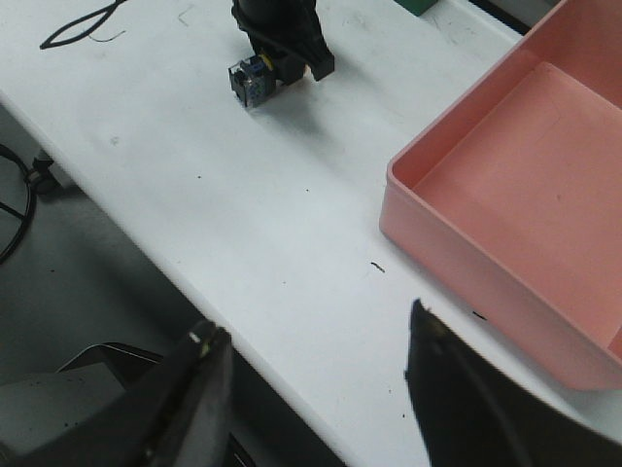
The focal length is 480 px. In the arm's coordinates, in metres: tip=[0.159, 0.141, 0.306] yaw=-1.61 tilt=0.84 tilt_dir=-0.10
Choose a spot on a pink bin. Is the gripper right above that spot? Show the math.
Pink bin: at (503, 195)
Going straight down, the gripper lands at: (297, 434)
Gap right in the picture ≈ 0.204 m
Gap up in the picture ≈ 0.211 m
Picture right, in the arm's axes = (cos(yaw), sin(yaw)) = (cos(-1.61), sin(-1.61)) = (-0.039, -0.999)
Picture up, in the arm's axes = (-sin(yaw), cos(yaw)) = (0.999, -0.039)
Move = gap right * picture right + gap up * picture up = 0.204 * (-0.039, -0.999) + 0.211 * (0.999, -0.039) = (0.203, -0.212) m
New position = tip + move = (0.159, 0.141) + (0.203, -0.212) = (0.362, -0.071) m
Length of the move = sqrt(0.203^2 + (-0.212)^2) = 0.294 m
Lined up (within 0.02 m)? 0.294 >= 0.02, so no
